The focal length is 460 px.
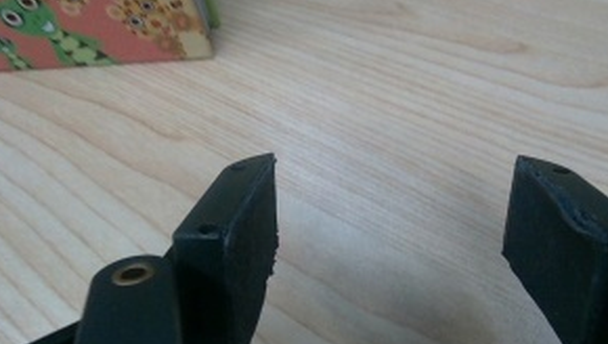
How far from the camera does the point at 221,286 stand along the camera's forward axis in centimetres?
7.2

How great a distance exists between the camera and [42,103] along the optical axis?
17.9 centimetres

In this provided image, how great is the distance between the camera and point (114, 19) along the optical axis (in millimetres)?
170

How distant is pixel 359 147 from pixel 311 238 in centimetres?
3.5

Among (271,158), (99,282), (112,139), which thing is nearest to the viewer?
(99,282)

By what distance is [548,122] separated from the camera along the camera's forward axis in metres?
0.142

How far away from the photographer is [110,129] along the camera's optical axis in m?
0.167

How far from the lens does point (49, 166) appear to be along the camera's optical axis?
0.161 meters

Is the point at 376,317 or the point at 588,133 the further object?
the point at 588,133

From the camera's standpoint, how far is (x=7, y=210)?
0.153 metres

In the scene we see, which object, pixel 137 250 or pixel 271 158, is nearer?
pixel 271 158

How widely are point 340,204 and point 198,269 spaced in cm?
7.1

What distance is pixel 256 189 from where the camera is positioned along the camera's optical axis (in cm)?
8.7

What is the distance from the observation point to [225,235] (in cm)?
7.1

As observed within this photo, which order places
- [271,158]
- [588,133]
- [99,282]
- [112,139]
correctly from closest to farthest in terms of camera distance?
[99,282] < [271,158] < [588,133] < [112,139]

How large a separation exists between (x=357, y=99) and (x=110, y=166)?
86 millimetres

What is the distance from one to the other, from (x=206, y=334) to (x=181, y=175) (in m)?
0.085

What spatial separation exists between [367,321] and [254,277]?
0.046 metres

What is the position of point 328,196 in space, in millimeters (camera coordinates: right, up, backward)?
(8, -7, -139)

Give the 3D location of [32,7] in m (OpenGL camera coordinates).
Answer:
(-0.096, 0.058, -0.170)

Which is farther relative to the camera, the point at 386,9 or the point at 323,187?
the point at 386,9

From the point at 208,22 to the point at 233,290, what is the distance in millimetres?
135

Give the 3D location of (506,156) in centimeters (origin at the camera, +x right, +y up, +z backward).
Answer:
(6.4, 0.5, -13.8)
